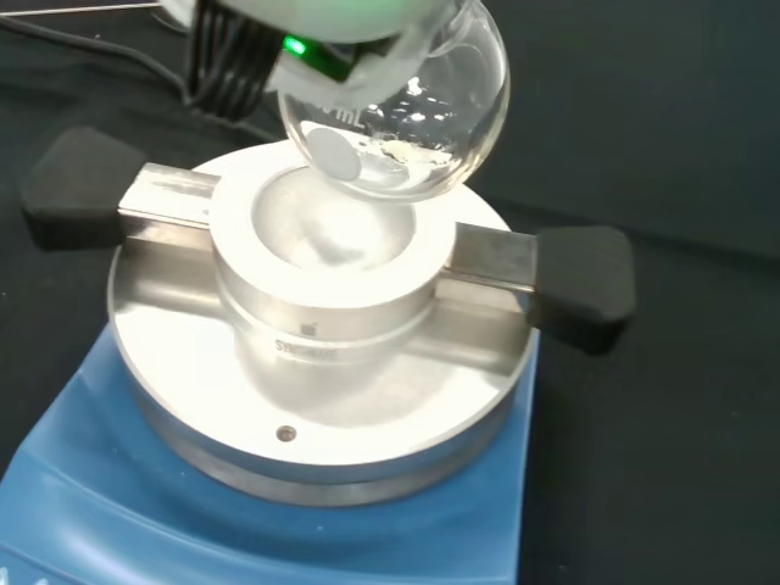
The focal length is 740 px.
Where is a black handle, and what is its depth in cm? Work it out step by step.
Position in the image: (583, 304)
Endpoints: (536, 284), (635, 294)
Size in pixels = sqrt((635 - 536)^2 + (294 - 284)^2) = 100 px
Actual size: about 3.0 cm
Distance = focal length * actual size / size in pixels = 740 * 3.0 / 100 = 22.2 cm
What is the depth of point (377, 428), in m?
0.220
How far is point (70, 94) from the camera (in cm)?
44.2
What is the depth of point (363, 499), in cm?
23.0
